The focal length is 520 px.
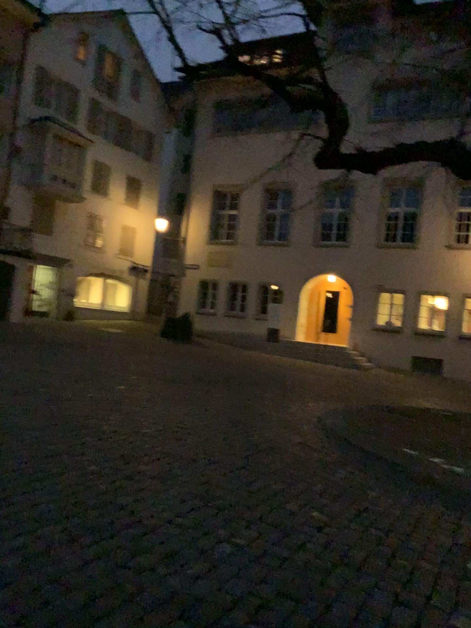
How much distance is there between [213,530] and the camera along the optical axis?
3.06 meters

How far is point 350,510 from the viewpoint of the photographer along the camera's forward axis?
11.9 feet

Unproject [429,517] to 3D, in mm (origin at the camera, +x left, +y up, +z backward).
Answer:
(-1349, -1458, -3621)

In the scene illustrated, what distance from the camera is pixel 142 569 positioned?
253 centimetres

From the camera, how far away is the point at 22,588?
2.26 metres

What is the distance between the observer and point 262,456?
4.78 m

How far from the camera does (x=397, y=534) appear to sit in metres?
3.27

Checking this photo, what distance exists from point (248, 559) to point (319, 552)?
443 mm

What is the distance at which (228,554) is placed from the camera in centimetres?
277

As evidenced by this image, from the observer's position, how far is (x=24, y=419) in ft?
16.3

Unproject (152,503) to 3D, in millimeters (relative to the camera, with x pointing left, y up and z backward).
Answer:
(531, -1259, -3363)

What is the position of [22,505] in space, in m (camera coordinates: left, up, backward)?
(1.27, -1.18, -3.12)

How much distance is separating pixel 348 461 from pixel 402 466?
0.50 metres

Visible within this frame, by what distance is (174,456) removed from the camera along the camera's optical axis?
4.45 meters
